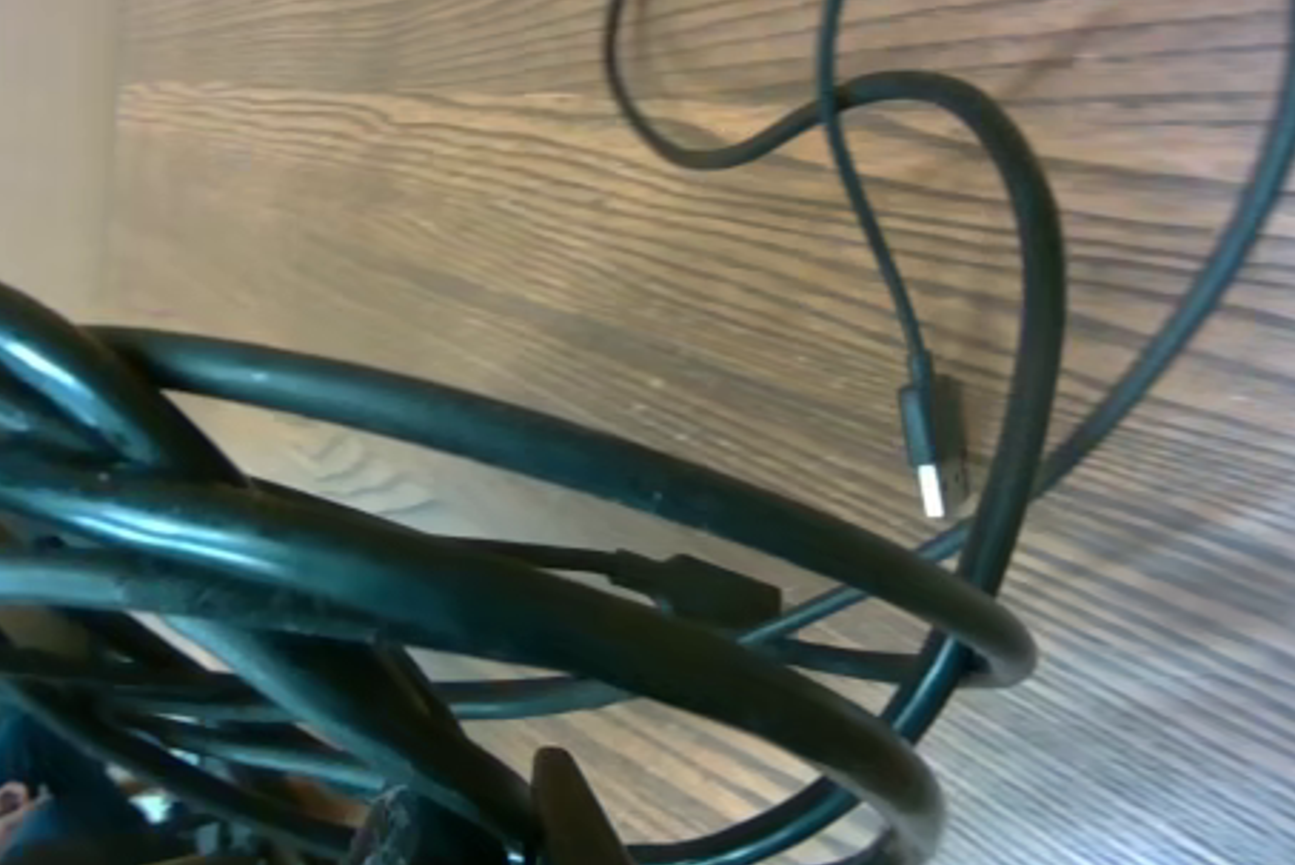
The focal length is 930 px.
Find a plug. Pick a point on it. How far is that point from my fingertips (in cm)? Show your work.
Where the fingertips would meet: at (514, 792), depth ≈ 9.5 cm
Plug: at (934, 395), depth ≈ 21.8 cm
Ahead = object depth − fingertip depth = 21.8 − 9.5 = 12.3 cm
Right of the fingertips ≈ 9.9 cm
Down from the fingertips ≈ -4.8 cm
Straight-line distance = √(ahead² + right² + down²) = √(12.3² + 9.9² + (-4.8)²) = 16.5 cm
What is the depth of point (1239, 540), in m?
0.171
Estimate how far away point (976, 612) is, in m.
0.091
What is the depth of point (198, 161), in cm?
63.8
